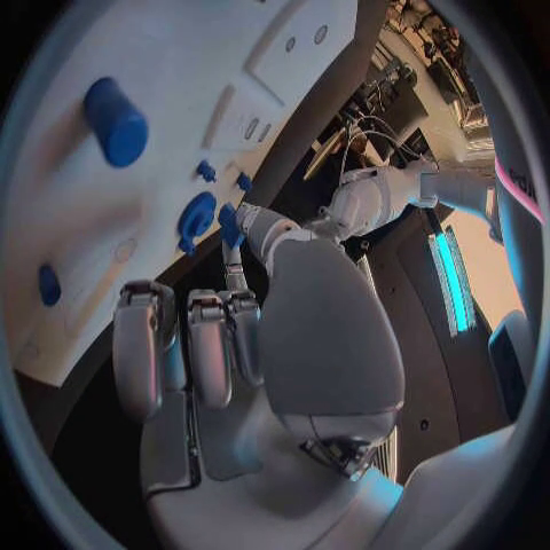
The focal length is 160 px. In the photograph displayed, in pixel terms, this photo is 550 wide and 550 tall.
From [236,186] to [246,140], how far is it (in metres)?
0.10

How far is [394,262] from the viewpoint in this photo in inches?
73.77

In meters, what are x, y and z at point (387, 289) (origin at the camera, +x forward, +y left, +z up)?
(1.802, -1.649, -0.162)

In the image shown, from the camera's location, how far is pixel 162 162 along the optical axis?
88 mm

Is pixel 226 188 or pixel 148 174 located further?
pixel 226 188

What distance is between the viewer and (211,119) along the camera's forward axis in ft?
0.33

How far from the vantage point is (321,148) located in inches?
50.98

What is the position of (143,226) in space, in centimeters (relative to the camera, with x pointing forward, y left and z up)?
(11.4, 11.9, 3.7)

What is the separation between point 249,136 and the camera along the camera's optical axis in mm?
162

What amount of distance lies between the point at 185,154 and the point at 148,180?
0.04m

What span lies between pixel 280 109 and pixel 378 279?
2526 millimetres

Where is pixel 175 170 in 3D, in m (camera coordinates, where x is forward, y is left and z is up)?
(0.109, 0.083, 0.074)

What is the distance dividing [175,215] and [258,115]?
0.441 ft

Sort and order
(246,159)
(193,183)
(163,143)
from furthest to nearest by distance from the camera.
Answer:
(246,159) > (193,183) > (163,143)

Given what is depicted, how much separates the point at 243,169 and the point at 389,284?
7.741 ft

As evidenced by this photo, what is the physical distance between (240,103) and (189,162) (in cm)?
6.4

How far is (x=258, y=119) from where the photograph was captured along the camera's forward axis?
0.15m

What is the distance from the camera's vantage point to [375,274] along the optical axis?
7.091 ft

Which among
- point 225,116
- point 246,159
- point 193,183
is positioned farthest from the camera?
point 246,159

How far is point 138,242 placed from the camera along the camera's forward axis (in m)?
0.12

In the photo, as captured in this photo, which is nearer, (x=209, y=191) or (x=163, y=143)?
(x=163, y=143)

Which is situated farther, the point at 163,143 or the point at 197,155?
the point at 197,155

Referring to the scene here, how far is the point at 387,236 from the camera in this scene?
223.7 centimetres
